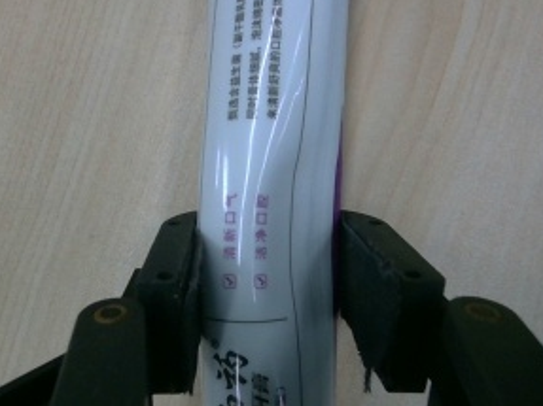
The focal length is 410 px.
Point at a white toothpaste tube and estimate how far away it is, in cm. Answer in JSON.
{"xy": [279, 27], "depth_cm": 7.7}
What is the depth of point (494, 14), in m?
0.11
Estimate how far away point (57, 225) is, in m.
0.12
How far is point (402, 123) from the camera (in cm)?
11.4
